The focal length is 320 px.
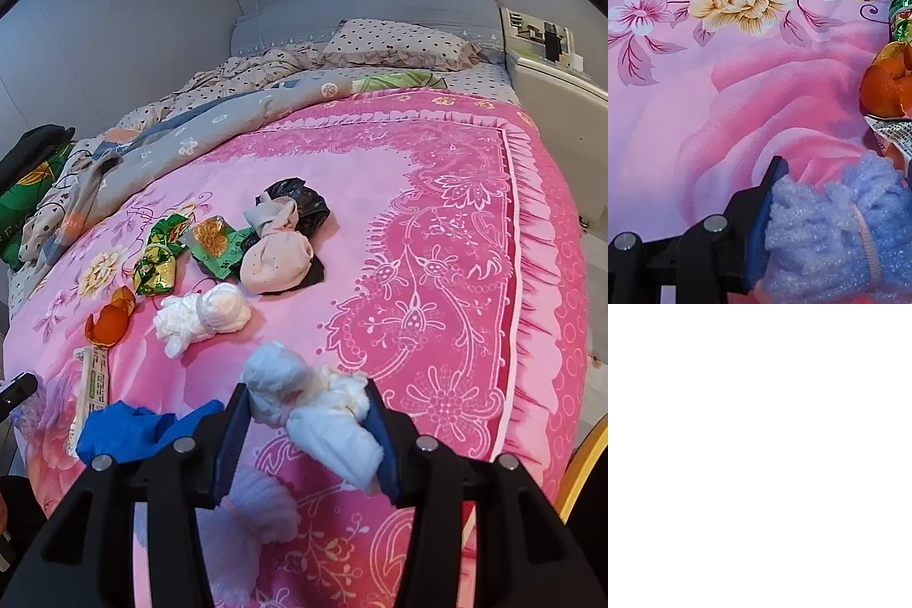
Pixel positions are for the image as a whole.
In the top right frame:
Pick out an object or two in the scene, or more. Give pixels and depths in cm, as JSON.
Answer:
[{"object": "pink bedspread", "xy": [642, 109], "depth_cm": 20.0}]

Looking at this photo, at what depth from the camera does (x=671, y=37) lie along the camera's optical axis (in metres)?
0.239

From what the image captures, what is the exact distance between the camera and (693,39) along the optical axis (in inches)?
9.51

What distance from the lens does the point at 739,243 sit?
83 mm

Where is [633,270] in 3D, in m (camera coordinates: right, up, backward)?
(-0.034, -0.031, -0.072)

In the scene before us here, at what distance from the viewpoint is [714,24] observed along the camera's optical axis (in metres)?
0.255

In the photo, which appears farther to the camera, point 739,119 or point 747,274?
point 739,119

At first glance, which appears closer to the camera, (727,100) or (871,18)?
(727,100)

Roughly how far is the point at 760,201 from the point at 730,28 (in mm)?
198

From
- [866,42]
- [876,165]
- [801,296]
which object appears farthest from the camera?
[866,42]

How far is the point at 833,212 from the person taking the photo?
10.8 cm

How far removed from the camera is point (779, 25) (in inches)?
10.32

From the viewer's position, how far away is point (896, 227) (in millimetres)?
103

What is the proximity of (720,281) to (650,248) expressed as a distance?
27 millimetres

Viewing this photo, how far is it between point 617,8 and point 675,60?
9.7 centimetres

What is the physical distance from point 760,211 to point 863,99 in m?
0.135

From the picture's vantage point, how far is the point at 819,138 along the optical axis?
0.643 ft

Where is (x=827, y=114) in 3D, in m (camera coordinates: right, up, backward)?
(0.045, 0.025, -0.207)
